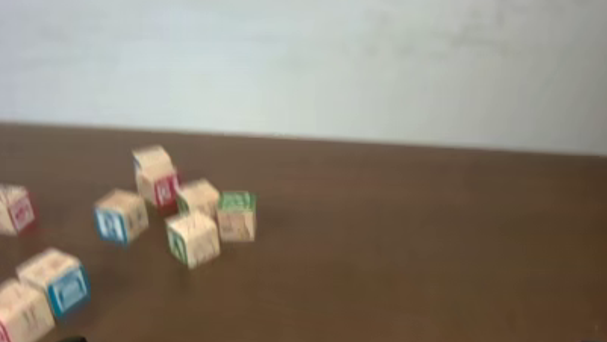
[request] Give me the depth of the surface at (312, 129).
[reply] Roughly 0.630 m.
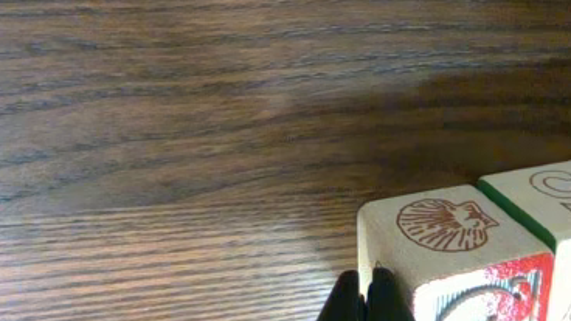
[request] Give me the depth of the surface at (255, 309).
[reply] Roughly 0.119 m.
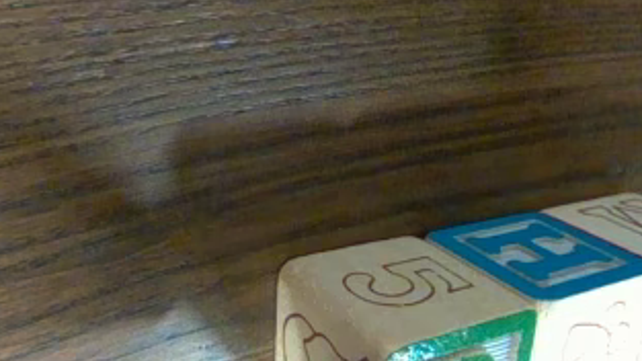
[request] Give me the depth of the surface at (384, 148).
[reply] Roughly 0.117 m.
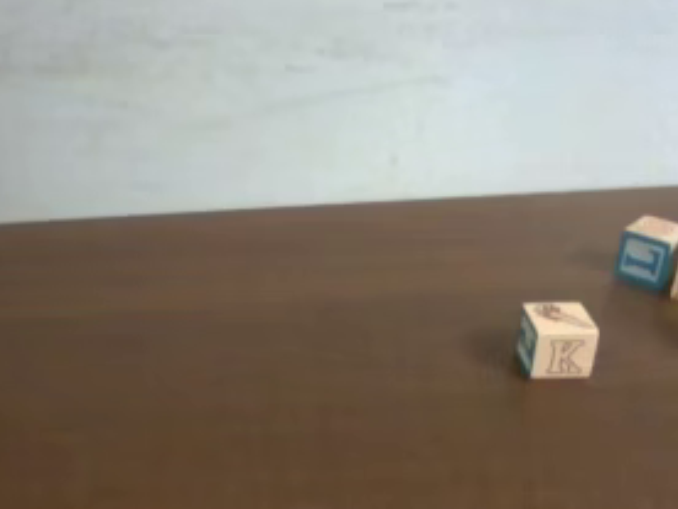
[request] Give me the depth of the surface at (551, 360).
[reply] Roughly 0.424 m.
